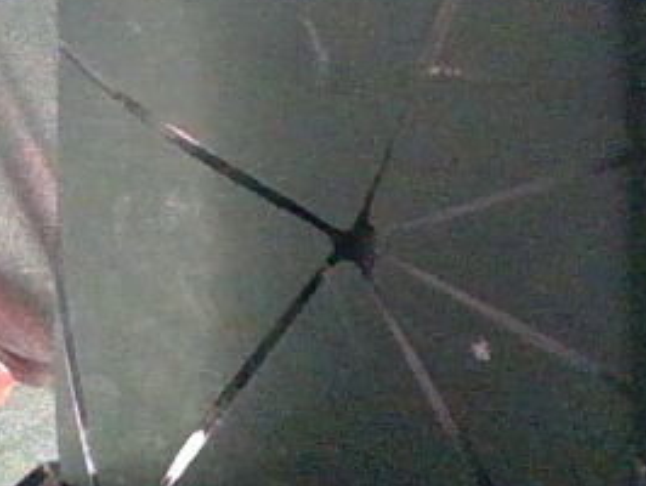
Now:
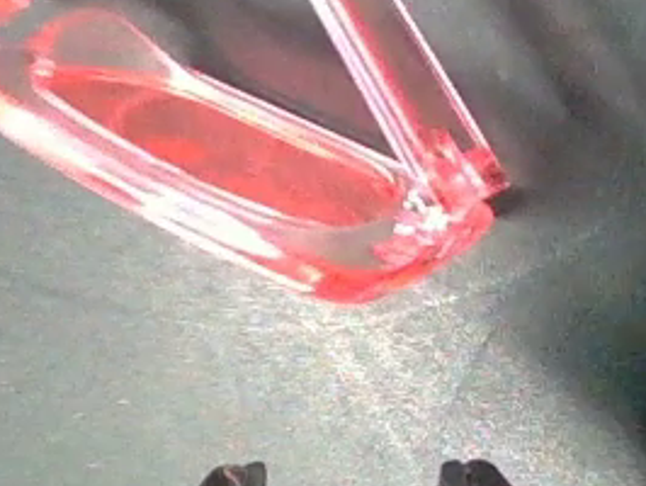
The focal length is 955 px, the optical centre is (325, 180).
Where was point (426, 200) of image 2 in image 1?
out of view
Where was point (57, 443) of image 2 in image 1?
out of view
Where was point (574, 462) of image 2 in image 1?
out of view
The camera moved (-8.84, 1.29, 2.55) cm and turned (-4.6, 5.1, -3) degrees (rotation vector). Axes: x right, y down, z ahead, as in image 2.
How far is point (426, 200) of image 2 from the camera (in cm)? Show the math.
Same point in image 1: out of view, so can't triangulate
Depth by eye ≈ 10.6 cm
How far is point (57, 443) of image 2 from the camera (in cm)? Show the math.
Same point in image 1: out of view, so can't triangulate
Depth by eye ≈ 17.0 cm
